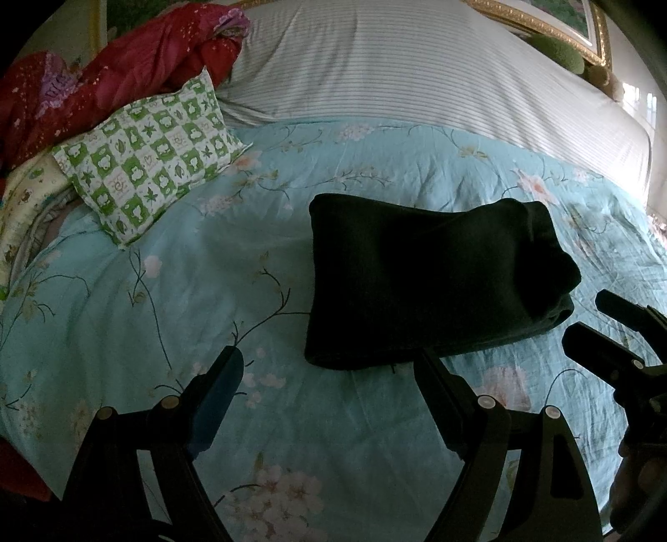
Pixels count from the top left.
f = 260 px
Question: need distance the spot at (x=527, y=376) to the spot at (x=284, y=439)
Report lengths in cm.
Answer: 19.5

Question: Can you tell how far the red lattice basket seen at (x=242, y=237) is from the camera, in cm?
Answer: Not in view

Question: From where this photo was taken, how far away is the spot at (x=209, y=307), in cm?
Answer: 22.3

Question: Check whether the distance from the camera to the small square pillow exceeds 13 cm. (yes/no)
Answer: Yes

